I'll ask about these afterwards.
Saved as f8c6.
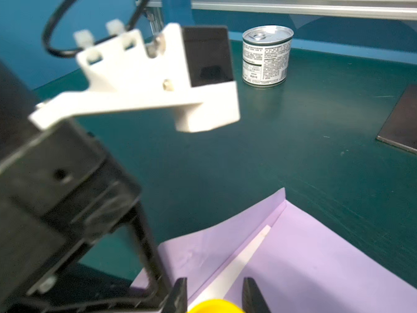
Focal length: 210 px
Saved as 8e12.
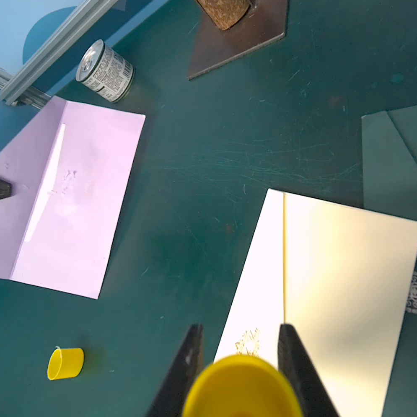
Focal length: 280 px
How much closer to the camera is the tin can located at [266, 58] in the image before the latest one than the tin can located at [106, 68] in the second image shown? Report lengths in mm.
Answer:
137 millimeters
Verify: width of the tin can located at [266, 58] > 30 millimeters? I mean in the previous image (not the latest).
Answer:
yes
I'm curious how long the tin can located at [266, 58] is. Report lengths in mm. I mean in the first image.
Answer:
103 millimeters
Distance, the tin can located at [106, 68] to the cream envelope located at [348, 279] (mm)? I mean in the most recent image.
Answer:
458 millimeters
